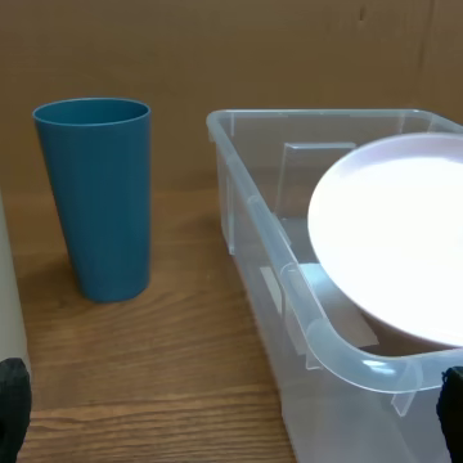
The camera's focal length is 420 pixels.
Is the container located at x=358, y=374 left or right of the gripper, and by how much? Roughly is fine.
It's 4 centimetres to the right.
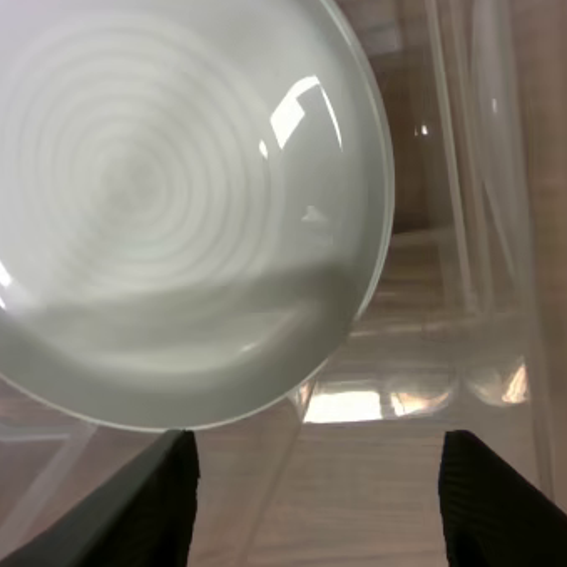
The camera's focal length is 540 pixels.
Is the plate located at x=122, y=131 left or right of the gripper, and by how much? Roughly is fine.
It's 7 centimetres to the left.
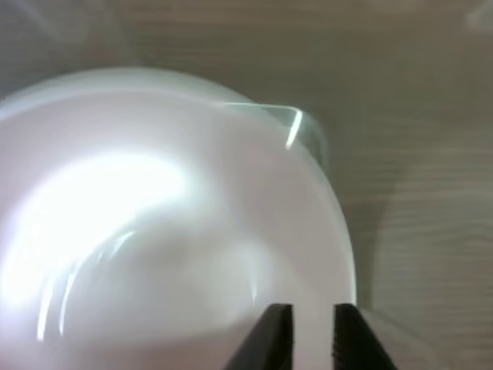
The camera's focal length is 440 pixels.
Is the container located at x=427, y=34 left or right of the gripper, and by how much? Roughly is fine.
It's 6 centimetres to the right.
